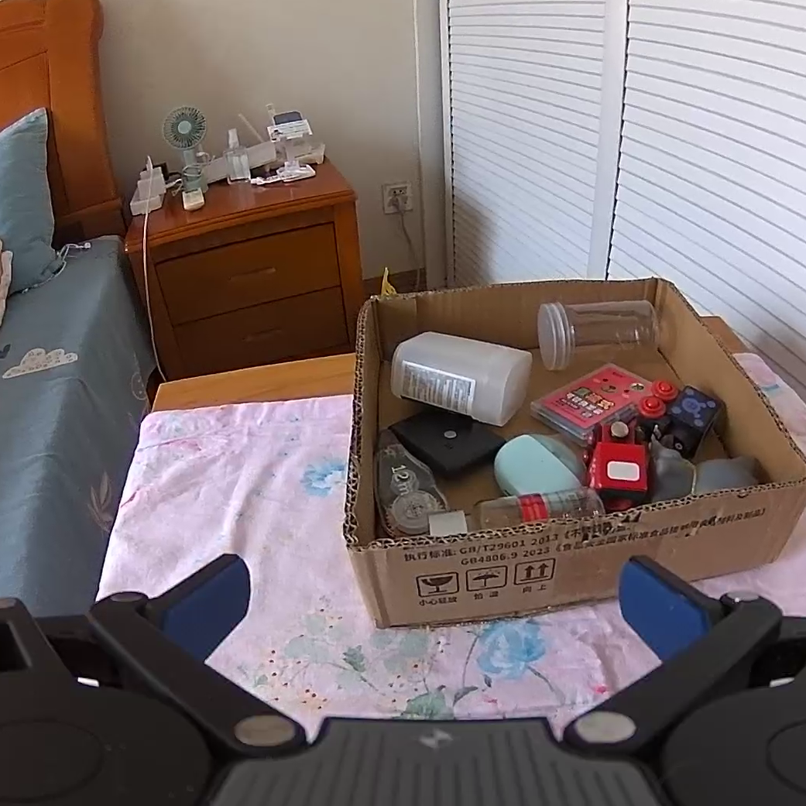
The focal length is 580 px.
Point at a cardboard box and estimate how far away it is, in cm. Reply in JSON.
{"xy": [555, 562], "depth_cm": 27.1}
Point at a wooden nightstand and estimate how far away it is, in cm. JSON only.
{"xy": [254, 279], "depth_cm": 110.9}
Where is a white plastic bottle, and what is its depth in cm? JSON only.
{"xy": [443, 370], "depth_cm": 37.8}
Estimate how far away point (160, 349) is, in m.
1.12
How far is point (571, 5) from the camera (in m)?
0.72
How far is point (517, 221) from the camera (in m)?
1.17
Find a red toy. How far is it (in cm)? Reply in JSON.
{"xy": [619, 475], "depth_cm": 29.7}
